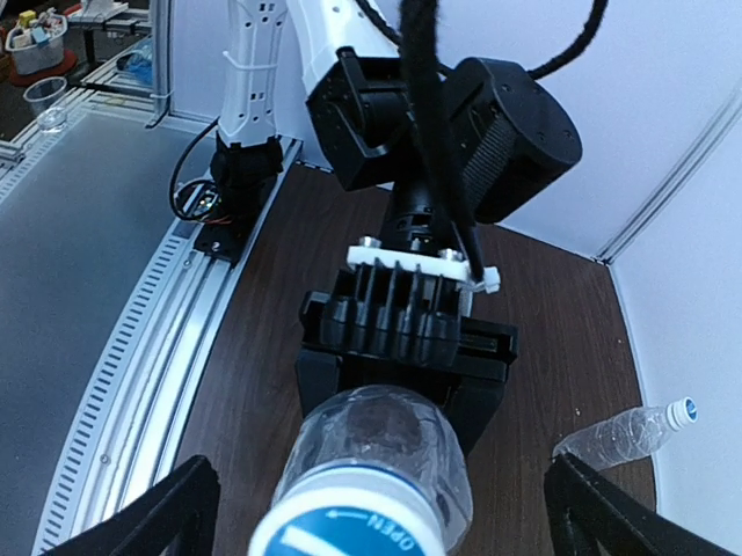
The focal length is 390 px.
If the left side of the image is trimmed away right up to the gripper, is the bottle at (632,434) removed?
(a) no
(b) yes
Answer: a
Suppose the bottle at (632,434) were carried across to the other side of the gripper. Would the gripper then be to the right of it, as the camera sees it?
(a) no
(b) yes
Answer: b
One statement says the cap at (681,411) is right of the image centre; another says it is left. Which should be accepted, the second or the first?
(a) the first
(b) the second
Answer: a
